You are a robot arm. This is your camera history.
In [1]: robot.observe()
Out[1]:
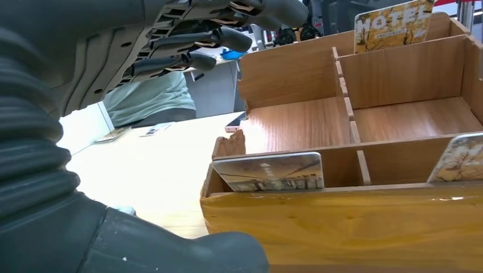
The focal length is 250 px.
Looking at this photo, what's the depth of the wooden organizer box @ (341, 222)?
~13.3 cm.
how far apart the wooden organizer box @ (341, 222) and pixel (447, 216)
~4.9 cm.
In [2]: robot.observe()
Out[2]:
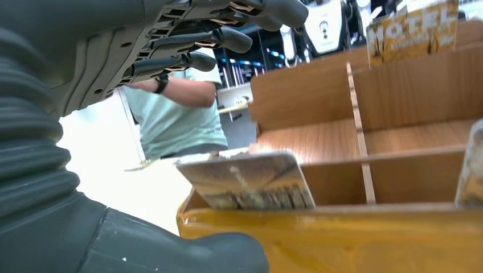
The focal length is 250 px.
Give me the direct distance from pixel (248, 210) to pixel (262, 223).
~1.0 cm.
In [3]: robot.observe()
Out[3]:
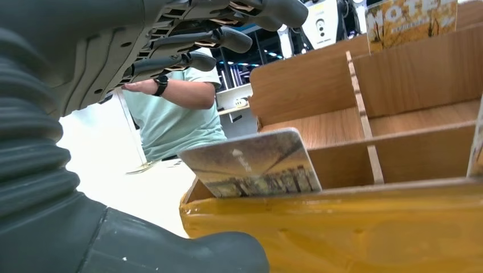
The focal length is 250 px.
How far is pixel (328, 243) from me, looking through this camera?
~10.0 cm.
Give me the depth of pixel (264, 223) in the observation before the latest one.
~11.0 cm.
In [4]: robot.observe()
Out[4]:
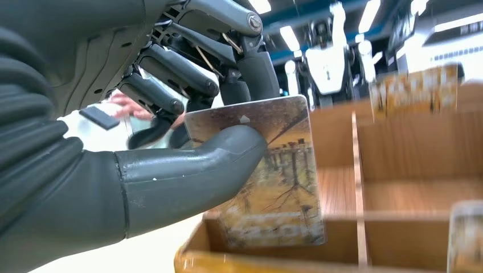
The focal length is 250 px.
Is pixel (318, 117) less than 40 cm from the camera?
Yes.
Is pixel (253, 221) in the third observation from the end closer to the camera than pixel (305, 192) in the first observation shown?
Yes.
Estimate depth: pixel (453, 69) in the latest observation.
~16.1 cm.
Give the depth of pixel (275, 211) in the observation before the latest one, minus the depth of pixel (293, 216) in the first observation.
-3.2 cm.
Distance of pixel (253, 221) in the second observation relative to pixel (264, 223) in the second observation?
~0.5 cm.
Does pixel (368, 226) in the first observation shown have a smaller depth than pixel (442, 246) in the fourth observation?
No.
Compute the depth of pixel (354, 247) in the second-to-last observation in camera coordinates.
~9.6 cm.
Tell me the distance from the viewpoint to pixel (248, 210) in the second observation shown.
~11.8 cm.
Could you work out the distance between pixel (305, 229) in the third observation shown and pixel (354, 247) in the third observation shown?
~2.0 cm.
